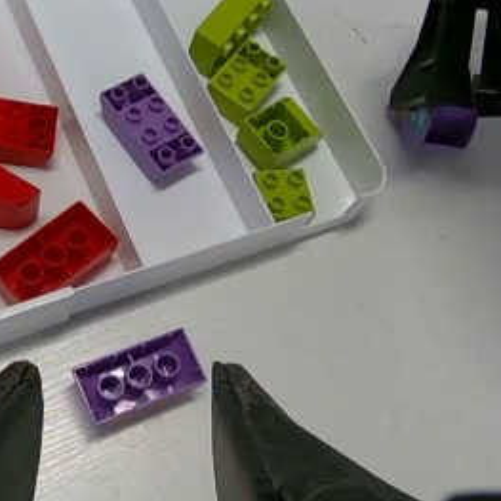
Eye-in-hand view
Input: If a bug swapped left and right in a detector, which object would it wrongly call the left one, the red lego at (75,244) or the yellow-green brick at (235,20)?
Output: The yellow-green brick
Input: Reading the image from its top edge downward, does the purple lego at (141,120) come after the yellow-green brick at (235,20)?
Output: Yes
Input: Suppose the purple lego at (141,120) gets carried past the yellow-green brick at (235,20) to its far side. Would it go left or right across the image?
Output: Right
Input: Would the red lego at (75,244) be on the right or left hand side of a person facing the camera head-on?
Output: Right
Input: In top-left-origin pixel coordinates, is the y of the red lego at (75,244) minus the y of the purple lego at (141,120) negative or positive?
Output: Positive
